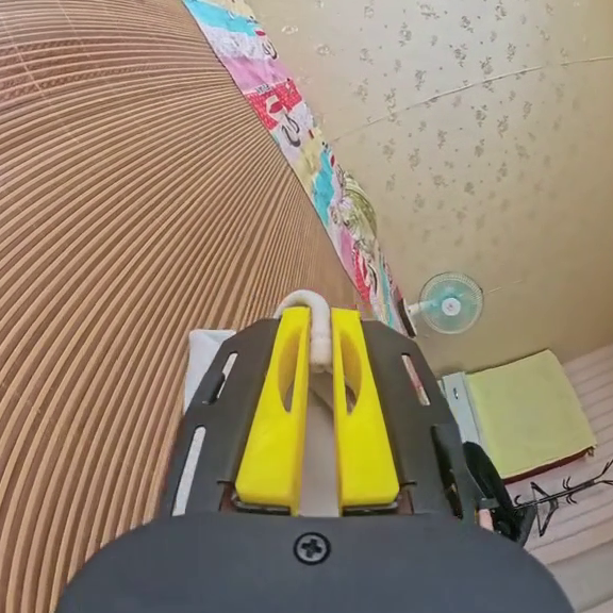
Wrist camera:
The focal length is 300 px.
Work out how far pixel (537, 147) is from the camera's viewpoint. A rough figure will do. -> Somewhere near 130 centimeters.
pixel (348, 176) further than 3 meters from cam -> no
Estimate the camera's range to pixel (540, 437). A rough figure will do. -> Somewhere near 189 centimeters.
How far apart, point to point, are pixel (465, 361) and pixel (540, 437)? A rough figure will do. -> ~98 centimeters
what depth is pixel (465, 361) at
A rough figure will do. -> Close to 252 centimeters.
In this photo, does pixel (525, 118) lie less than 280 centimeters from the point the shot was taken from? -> yes
